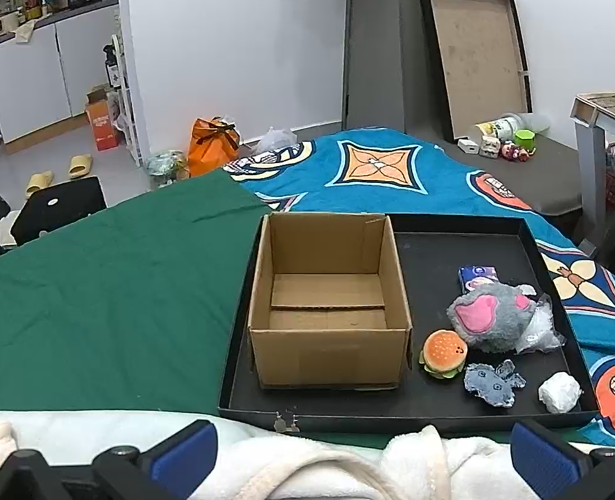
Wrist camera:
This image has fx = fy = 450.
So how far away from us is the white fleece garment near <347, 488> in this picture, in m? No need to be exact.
0.30 meters
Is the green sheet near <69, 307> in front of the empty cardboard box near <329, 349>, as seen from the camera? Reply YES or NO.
NO
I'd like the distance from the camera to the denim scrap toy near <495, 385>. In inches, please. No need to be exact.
16 inches
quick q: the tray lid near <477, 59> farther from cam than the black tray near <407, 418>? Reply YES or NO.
YES
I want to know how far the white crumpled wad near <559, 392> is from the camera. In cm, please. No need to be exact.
39 centimeters
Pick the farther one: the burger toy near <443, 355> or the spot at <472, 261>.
the spot at <472, 261>
